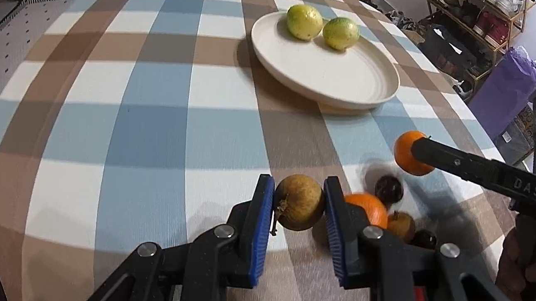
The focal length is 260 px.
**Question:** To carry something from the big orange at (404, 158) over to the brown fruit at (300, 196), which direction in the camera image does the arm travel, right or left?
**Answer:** left

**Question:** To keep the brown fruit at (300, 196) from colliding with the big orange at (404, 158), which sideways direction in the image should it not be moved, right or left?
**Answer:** right

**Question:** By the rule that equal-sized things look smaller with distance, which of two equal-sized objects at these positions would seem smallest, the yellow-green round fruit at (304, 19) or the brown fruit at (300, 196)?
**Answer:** the yellow-green round fruit

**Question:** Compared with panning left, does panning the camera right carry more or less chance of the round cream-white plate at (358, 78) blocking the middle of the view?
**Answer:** more

